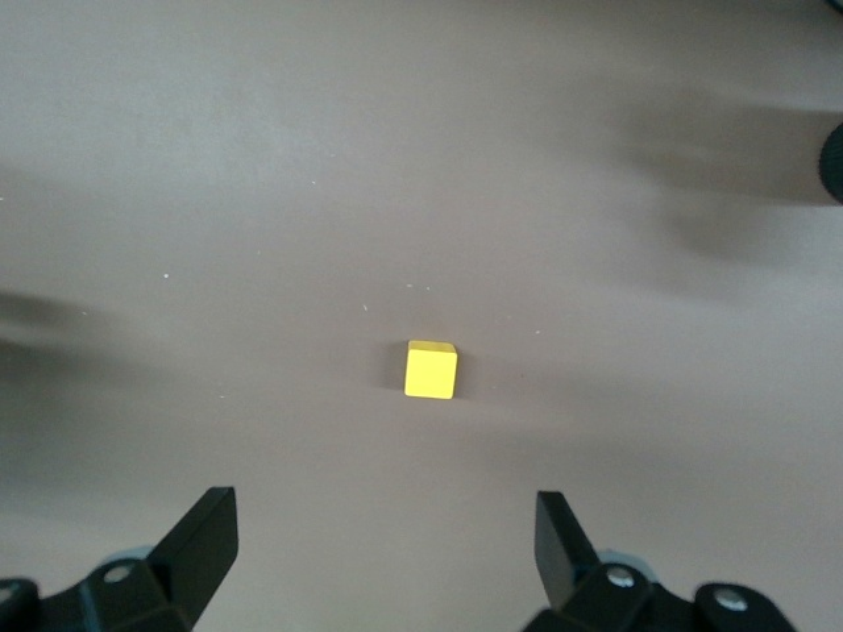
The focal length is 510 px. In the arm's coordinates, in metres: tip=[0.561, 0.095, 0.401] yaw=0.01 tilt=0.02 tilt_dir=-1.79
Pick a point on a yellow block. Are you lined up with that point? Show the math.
Yellow block: pixel (431, 361)
Going straight down, the gripper lands at: (412, 323)
Gap right in the picture ~ 0.019 m
Gap up in the picture ~ -0.032 m
Picture right, in the arm's axes = (cos(yaw), sin(yaw)) = (cos(0.01), sin(0.01)) = (1.000, 0.010)
Picture up, in the arm's axes = (-sin(yaw), cos(yaw)) = (-0.010, 1.000)
Move = gap right * picture right + gap up * picture up = 0.019 * (1.000, 0.010) + (-0.032) * (-0.010, 1.000) = (0.019, -0.032) m
New position = tip + move = (0.561, 0.095) + (0.019, -0.032) = (0.580, 0.063) m
Distance to move = sqrt(0.019**2 + (-0.032)**2) = 0.037 m
Lined up (within 0.02 m)? 0.037 >= 0.02, so no
